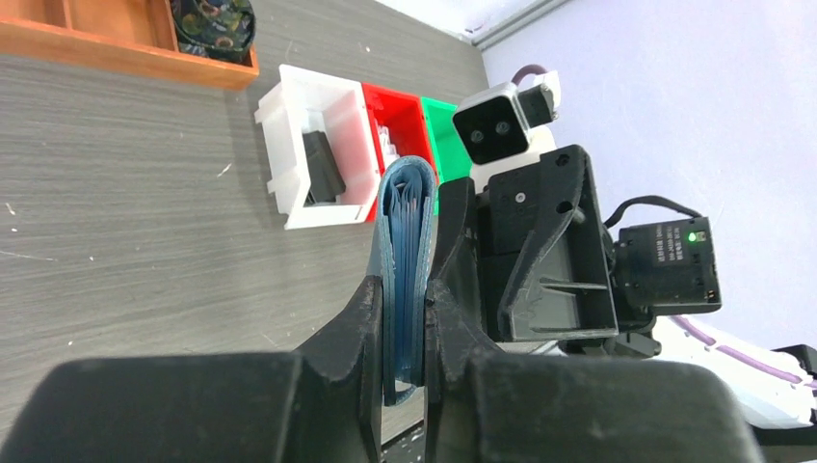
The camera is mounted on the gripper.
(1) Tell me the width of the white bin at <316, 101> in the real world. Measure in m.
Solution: 0.131 meters
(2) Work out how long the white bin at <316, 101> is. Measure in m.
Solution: 0.185 meters
